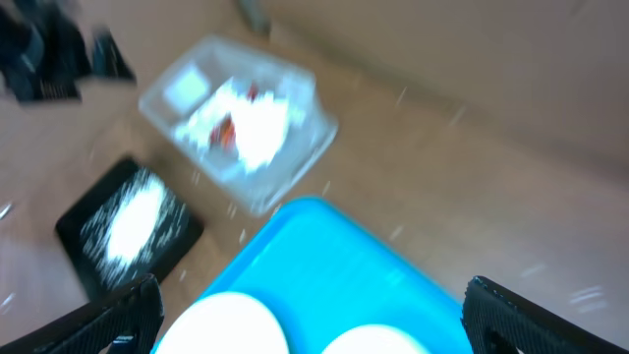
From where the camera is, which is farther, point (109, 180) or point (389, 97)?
point (109, 180)

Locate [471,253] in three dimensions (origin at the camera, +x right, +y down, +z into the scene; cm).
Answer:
(17.6, 8.5, 35.1)

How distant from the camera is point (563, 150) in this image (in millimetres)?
374

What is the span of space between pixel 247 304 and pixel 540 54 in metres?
0.416

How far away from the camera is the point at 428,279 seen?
1.130ft

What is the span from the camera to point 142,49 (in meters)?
0.771

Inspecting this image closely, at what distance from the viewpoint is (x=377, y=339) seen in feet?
0.949

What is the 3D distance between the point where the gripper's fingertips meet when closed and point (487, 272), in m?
0.312

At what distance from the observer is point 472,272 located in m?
0.340

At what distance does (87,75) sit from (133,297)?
1.312ft

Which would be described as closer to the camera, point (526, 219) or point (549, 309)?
point (549, 309)

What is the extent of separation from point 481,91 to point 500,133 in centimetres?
6.3

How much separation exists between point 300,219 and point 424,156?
0.630ft

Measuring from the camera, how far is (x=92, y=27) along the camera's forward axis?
0.689 m

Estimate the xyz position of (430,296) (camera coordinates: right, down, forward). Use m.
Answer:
(0.126, 0.127, 0.334)

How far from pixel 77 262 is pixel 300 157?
0.437m

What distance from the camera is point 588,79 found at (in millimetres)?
293

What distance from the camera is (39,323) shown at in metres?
0.514

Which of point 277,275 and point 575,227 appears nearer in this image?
point 575,227

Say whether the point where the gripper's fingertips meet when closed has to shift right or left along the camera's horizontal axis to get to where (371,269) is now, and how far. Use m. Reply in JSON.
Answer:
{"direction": "right", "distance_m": 0.071}

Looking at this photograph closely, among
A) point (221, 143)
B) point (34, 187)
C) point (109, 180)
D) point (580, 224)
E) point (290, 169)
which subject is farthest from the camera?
point (34, 187)

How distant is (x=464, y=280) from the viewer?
0.338 meters

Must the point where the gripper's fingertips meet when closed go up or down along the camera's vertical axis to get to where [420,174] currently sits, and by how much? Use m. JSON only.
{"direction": "up", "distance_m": 0.037}

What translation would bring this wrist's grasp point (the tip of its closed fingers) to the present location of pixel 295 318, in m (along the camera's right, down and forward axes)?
(-0.019, 0.133, 0.282)

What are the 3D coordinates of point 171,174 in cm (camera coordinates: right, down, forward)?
(-26.7, -0.3, 60.7)

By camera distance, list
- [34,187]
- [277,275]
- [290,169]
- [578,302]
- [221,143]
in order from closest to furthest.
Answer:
1. [578,302]
2. [277,275]
3. [290,169]
4. [221,143]
5. [34,187]

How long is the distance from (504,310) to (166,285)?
49.0 centimetres
